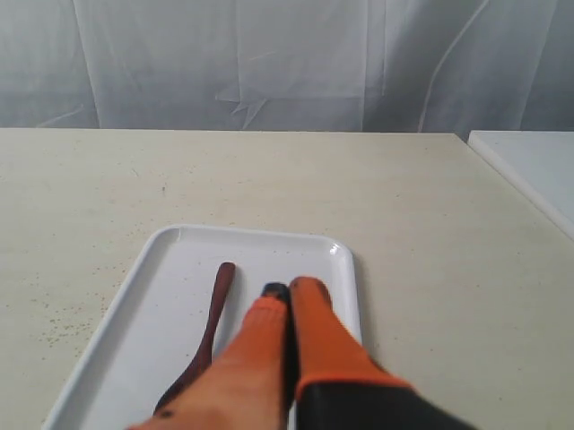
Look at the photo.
Depth comparison between point <255, 181> and point <352, 231>: which is farther? point <255, 181>
At what distance from the camera does point <499, 218> appear? (in meters) Roughly is fine. Number only. 0.50
For this image, is the camera closer to point <501, 398> or not, when compared with point <237, 408>? Return a boolean. False
Estimate the distance between the camera and point <75, 241>. (in meters) Roughly is fine. Number only. 0.43
Between point <237, 408> and point <499, 218>, how far is it? (in meters) Roughly is fine. Number only. 0.51
What's the depth of point <44, 171> in this frame? (in meters) Roughly is fine. Number only. 0.54
